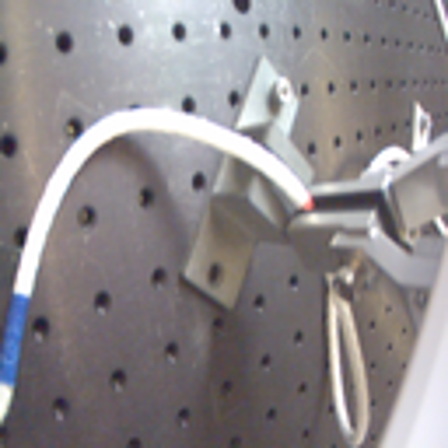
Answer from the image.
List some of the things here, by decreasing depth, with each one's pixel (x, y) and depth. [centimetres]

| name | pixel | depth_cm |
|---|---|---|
| gray metal bracket | [243, 211] | 14.6 |
| gray metal bracket | [320, 239] | 12.2 |

